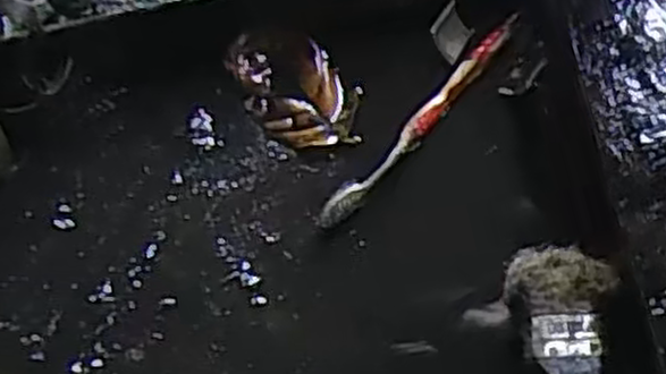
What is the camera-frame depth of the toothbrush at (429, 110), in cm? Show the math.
Edges: (517, 21), (320, 229)
Actual size across the view ~ 16.2 cm
Apparent size = sqrt((517 - 320)**2 + (229 - 21)**2) = 286 px
Focal length ~ 900 px
Depth = focal length * actual size / apparent size = 900 * 16.2 / 286 = 51.0 cm
